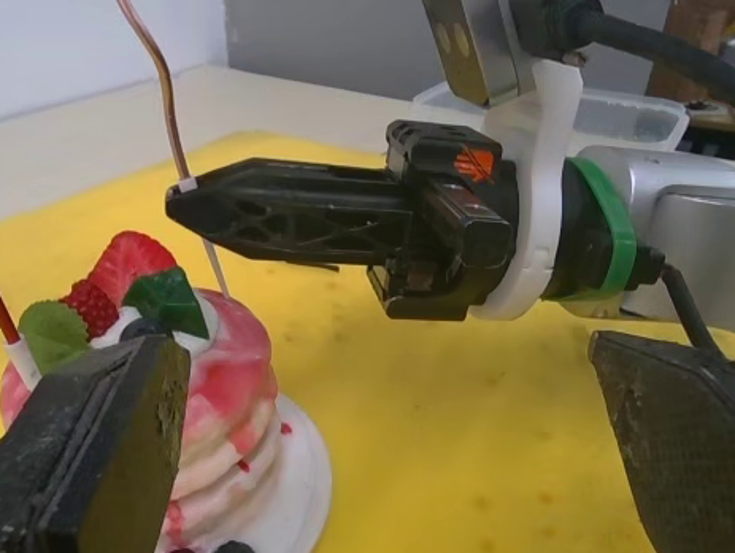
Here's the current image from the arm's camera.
[request] Report the depth value at the surface at (543, 56). Round it.
[reply] About 0.17 meters
[request] Which of these two is further from the camera: the surface at (591, 16), the surface at (680, 199)?
[reply] The surface at (680, 199)
[request] Which of the surface at (230, 402) and the surface at (562, 485) is at the greater distance from the camera?
[reply] The surface at (562, 485)
[request] What's the distance between the surface at (680, 199) and the surface at (562, 485)? Round it.
[reply] About 0.11 meters
